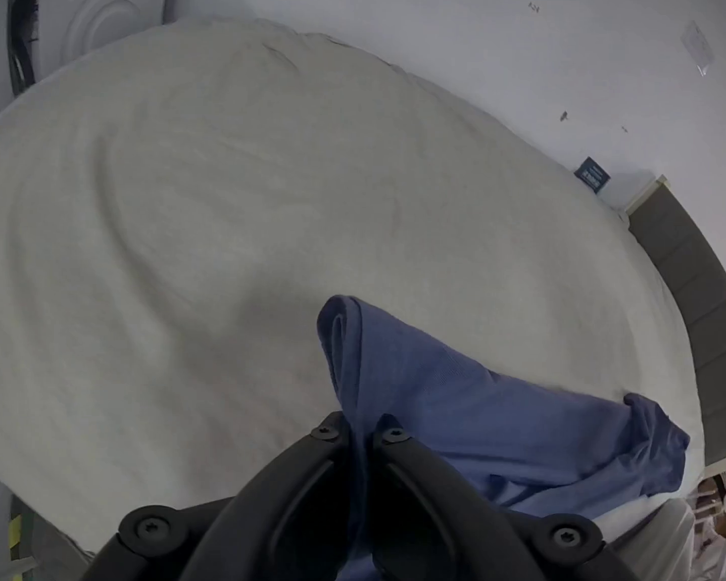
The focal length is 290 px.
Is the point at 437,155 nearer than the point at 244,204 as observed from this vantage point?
No

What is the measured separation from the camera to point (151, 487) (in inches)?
4.32

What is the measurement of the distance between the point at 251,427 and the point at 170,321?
0.086 m

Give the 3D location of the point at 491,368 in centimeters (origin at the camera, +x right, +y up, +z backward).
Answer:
(11.8, -7.2, -24.2)

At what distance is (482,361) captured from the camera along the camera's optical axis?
241mm

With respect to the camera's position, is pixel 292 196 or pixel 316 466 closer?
pixel 316 466

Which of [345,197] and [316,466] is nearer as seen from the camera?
[316,466]

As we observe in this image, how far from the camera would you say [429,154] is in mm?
409

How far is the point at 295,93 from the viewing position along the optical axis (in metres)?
0.377

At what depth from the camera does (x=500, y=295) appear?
296 millimetres

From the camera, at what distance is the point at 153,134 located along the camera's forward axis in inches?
9.22

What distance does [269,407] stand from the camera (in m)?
0.162

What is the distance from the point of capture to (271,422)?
0.519 ft

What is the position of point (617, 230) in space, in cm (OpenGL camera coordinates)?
(94.6, 22.4, -78.1)

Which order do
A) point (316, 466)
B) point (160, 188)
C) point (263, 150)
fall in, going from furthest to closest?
point (263, 150), point (160, 188), point (316, 466)

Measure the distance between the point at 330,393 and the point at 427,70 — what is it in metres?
1.083

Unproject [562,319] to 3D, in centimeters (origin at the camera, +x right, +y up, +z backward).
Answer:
(26.6, -3.9, -32.5)

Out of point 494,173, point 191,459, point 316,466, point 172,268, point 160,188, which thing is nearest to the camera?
point 316,466

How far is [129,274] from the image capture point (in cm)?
16.2

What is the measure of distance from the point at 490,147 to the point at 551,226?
24.4cm

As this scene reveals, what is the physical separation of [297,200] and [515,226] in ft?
1.069

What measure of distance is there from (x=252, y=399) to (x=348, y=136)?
0.337 meters

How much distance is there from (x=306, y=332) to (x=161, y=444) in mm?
122
